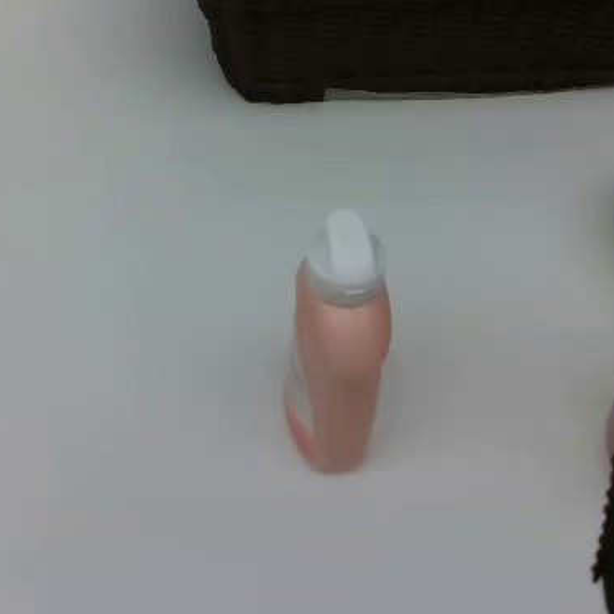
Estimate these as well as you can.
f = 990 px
the pink white-capped bottle L-R distance from jaws (mm)	29 to the right
depth at the pink white-capped bottle (mm)	345
